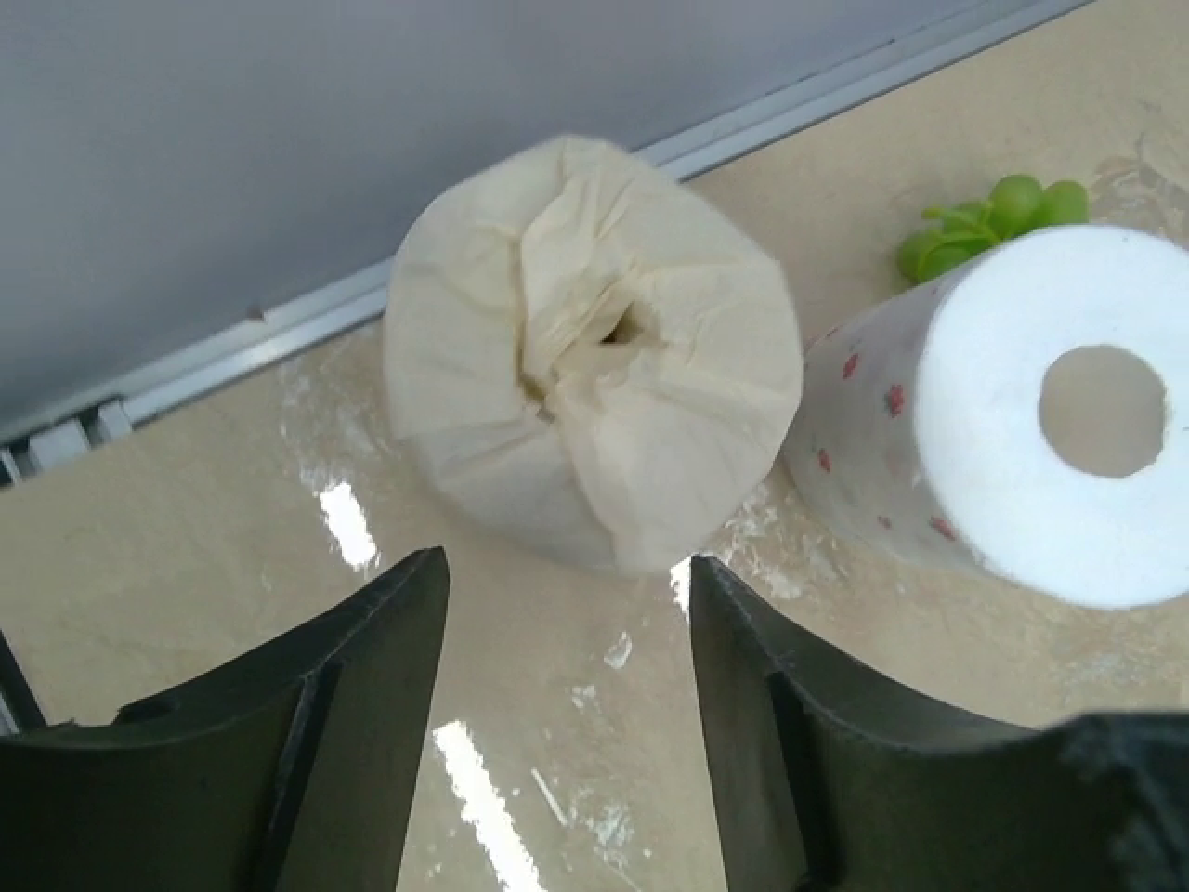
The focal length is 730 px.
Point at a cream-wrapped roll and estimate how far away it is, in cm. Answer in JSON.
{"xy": [591, 342], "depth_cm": 19.3}
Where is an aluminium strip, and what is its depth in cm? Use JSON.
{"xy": [162, 385], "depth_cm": 30.6}
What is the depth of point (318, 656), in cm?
8.9
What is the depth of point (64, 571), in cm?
28.0
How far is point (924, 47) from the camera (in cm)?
33.5
